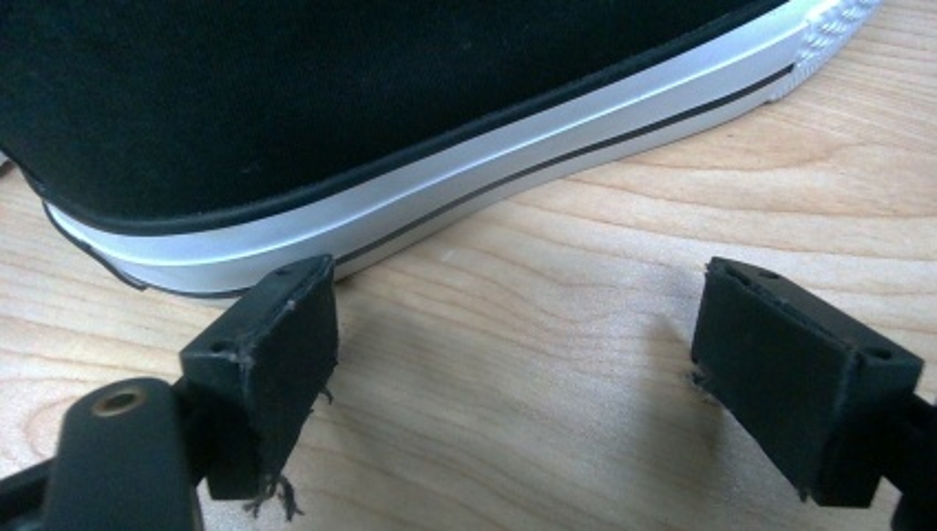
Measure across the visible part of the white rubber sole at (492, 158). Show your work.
Physical span ≈ 17.2 cm
Edges: (109, 265), (816, 69)
Span in pixels = √((816 - 109)² + (265 - 69)²) = 734 px
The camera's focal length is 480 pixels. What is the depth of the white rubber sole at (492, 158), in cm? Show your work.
Distance = focal length · physical span / span in pixels = 480 · 17.2 / 734 = 11.2 cm
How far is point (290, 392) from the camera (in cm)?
7.0
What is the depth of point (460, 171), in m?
0.099
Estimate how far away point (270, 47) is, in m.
0.069
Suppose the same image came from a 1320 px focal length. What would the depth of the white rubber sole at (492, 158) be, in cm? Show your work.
Distance = focal length · physical span / span in pixels = 1320 · 17.2 / 734 = 30.9 cm
